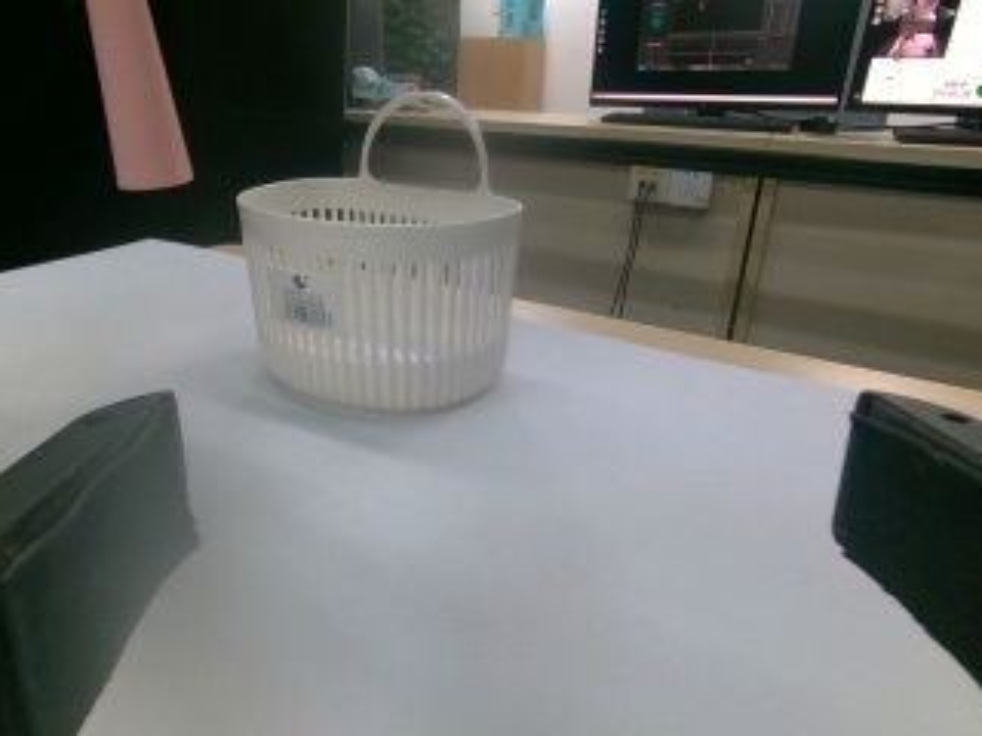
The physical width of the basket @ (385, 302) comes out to 14.3 centimeters.
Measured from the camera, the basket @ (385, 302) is 32.0 centimeters away.
